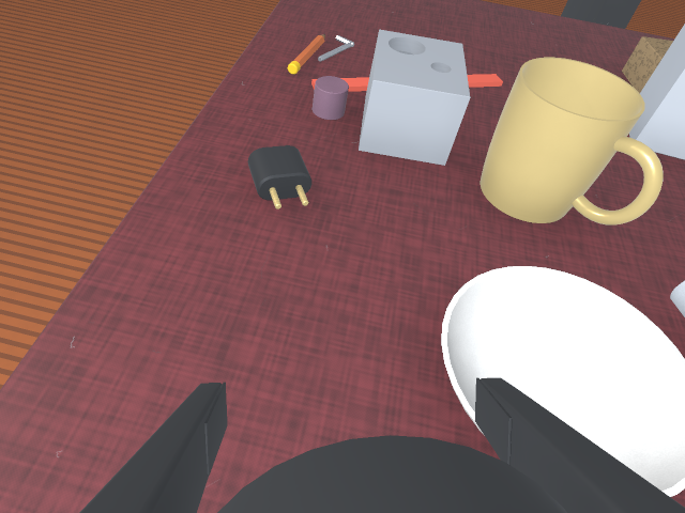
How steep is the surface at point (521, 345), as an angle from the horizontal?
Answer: 0°
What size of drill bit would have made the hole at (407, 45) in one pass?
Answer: 3.1 cm
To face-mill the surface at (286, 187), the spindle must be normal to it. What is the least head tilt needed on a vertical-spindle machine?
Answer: 90°
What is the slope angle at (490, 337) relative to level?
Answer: 28°
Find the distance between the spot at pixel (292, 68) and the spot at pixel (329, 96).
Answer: 8.0 cm
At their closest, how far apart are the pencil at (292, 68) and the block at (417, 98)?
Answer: 6.9 cm
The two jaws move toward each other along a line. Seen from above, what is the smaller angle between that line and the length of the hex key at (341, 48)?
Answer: 50°
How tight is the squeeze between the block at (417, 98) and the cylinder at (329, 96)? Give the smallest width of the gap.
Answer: 1.7 cm
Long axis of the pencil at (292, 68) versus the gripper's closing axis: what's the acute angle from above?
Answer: 68°
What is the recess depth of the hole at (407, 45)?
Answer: 1.2 cm
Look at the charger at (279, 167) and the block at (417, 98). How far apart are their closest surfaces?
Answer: 5.7 cm
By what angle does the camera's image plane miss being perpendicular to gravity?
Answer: 43°
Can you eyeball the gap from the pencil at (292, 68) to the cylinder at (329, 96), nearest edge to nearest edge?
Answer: 5.0 cm
